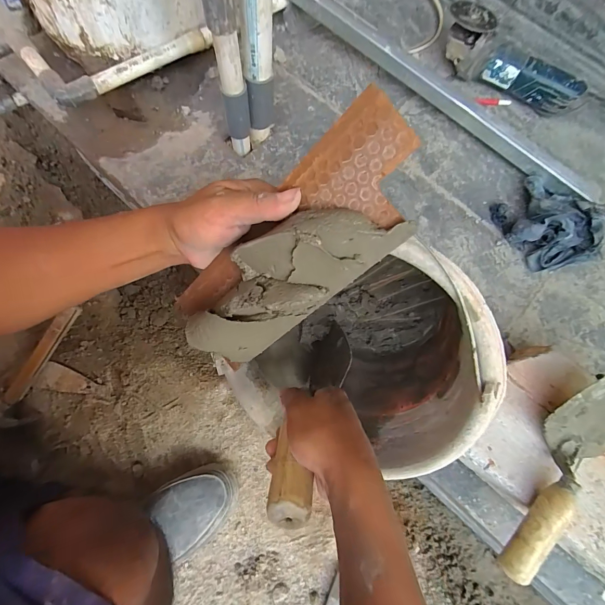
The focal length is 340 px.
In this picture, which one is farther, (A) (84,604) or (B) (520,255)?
(B) (520,255)

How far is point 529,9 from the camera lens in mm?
774

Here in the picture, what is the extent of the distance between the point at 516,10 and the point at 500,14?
33mm

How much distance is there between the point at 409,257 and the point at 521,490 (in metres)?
0.375

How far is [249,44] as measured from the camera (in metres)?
0.465

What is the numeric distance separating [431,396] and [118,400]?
494mm

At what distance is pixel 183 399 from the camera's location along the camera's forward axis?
1.897ft

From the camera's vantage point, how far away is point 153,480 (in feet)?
1.765

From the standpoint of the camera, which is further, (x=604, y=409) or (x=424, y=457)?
(x=604, y=409)

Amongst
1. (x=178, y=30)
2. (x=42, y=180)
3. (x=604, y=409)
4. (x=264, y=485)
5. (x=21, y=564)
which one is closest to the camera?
(x=21, y=564)

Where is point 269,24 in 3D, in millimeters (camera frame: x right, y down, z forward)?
(-44, -365, 447)

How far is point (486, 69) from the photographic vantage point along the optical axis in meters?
0.670

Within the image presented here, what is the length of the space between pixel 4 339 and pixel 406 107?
2.824ft

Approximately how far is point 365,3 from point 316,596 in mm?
1141

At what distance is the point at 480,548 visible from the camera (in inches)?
22.80

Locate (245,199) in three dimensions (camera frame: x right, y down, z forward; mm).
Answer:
(-41, -74, 243)

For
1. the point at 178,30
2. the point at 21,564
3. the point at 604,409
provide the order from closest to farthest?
the point at 21,564, the point at 604,409, the point at 178,30

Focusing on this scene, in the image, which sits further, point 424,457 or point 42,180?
point 42,180

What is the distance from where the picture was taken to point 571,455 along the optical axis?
0.425 meters

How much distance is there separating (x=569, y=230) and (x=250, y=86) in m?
0.559

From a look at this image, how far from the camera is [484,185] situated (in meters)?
0.647

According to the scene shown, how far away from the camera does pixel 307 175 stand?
0.241 meters

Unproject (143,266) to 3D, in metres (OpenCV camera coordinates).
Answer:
(-0.138, -0.031, 0.290)
